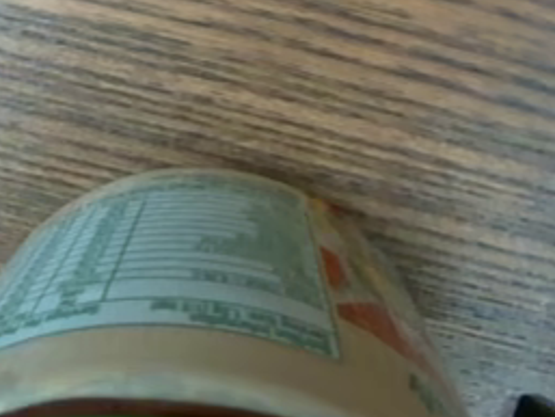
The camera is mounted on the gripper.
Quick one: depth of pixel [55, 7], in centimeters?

The camera is 9.6 cm from pixel [55, 7].

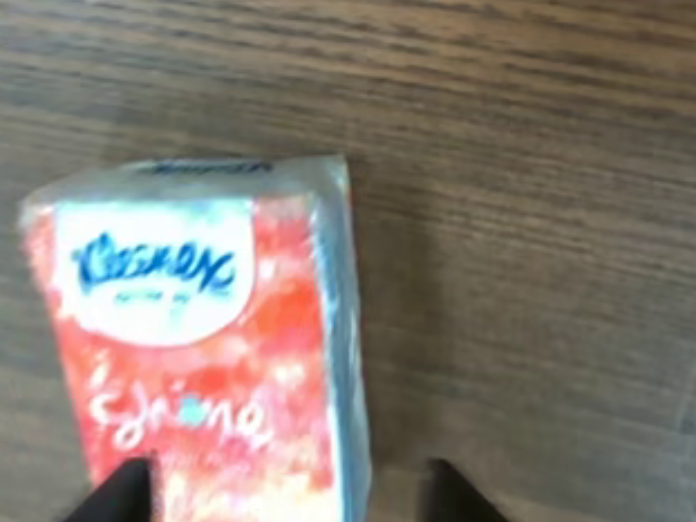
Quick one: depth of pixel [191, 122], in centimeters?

The camera is 13.6 cm from pixel [191, 122].

